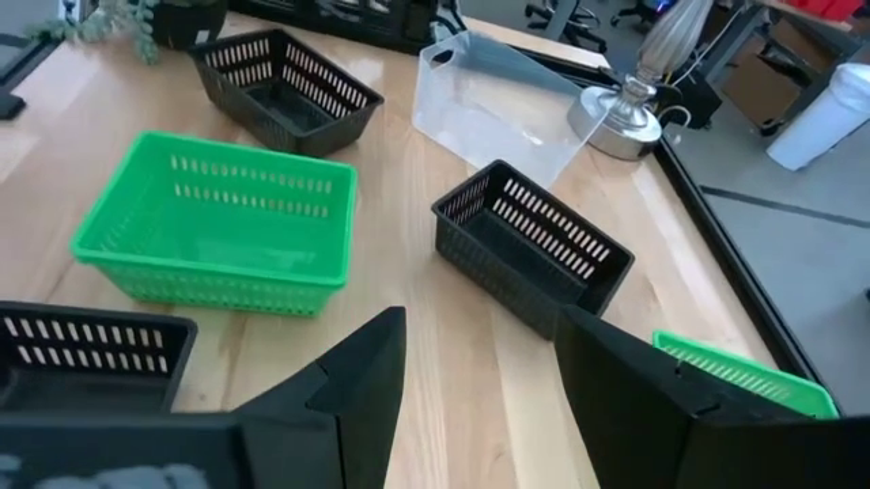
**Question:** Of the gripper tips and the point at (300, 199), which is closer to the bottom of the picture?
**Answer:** the gripper tips

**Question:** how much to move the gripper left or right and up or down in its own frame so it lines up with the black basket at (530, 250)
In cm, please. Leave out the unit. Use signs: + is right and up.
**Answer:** [+7.9, -9.6]

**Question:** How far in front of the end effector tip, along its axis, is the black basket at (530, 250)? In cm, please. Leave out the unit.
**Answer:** 29.8

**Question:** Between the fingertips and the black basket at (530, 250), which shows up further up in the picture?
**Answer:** the black basket at (530, 250)

